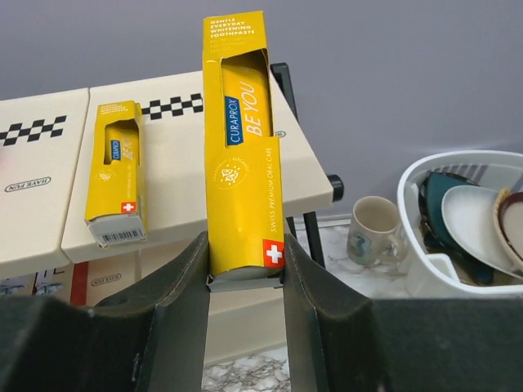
If you swept your gaze across the photo from one side edge to the other, which edge, left or right, should you start from to reach the mug as late as possible?
left

Trimming one side off the image so that the mug stays in, which side goes, the right or left?
left

